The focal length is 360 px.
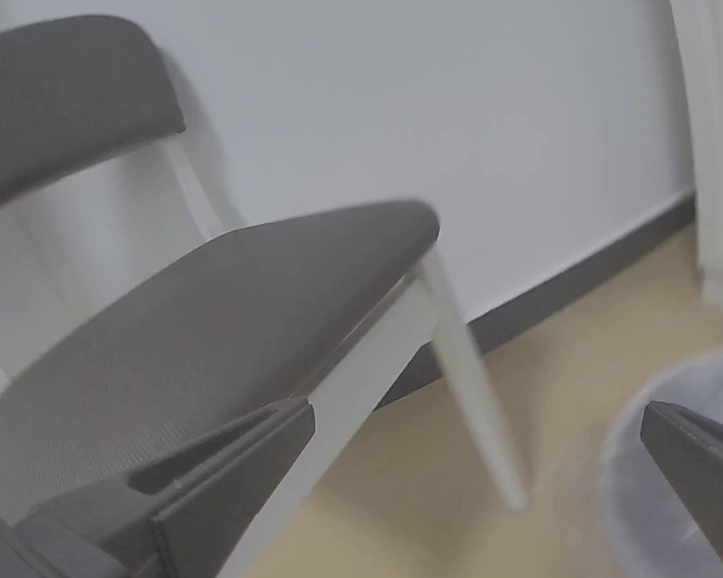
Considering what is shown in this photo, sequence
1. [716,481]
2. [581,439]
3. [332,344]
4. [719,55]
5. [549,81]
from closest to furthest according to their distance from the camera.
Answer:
[716,481] < [332,344] < [719,55] < [581,439] < [549,81]

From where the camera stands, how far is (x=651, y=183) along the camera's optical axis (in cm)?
61.9

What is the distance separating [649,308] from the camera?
1.884ft

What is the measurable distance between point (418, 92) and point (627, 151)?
1.561 ft

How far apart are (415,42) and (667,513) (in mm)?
697

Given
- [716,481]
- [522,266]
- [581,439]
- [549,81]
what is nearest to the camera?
[716,481]

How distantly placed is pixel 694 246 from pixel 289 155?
910 mm

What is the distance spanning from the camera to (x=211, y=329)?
0.714 feet

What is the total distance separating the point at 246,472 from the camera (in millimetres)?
79

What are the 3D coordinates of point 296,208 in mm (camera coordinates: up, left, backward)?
(124, 106, -582)

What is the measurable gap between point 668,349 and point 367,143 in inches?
24.67

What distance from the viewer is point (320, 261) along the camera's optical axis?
0.232 meters

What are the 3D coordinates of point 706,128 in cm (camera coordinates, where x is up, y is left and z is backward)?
(22.5, -48.9, -33.1)

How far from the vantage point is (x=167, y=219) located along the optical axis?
554mm

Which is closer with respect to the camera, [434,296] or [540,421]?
[434,296]

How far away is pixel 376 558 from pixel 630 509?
0.384 meters

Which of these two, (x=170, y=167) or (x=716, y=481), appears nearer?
(x=716, y=481)

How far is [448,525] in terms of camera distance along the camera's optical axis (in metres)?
0.466

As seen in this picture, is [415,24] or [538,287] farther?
[538,287]

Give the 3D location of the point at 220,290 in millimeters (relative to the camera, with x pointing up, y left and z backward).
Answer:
(-3, 102, -269)

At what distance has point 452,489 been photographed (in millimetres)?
513

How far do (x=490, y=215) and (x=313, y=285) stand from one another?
497 mm

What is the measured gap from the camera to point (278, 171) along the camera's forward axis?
55.2 centimetres
